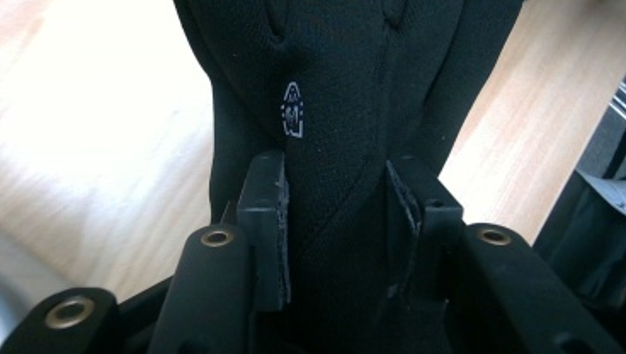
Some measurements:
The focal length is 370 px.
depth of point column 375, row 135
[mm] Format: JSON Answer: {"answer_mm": 95}
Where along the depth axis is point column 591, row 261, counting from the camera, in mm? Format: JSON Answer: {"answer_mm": 275}
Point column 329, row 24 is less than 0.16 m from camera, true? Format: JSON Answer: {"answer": true}
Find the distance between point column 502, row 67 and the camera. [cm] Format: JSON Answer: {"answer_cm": 29.2}
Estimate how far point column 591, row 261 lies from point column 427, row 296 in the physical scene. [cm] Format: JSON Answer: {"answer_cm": 26.4}
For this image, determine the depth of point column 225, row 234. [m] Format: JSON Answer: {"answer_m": 0.075}
